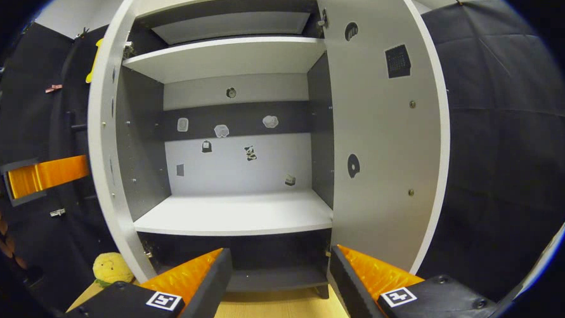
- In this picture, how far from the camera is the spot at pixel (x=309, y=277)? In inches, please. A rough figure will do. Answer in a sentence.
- Looking through the camera, the spot at pixel (x=309, y=277) is about 19 in away.
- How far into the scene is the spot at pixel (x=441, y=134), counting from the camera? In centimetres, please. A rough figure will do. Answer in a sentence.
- The estimated depth of the spot at pixel (x=441, y=134) from the camera is 15 cm.
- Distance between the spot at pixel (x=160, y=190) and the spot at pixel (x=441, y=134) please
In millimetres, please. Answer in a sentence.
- The estimated distance from the spot at pixel (x=441, y=134) to the spot at pixel (x=160, y=190) is 735 mm.
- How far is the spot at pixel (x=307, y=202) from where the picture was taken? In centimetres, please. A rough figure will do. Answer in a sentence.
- Measured from the camera, the spot at pixel (x=307, y=202) is 60 cm away.
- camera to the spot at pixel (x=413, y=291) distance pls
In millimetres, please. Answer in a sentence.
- The distance from the camera to the spot at pixel (x=413, y=291) is 62 mm.
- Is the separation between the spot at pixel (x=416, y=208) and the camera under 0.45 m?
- Yes
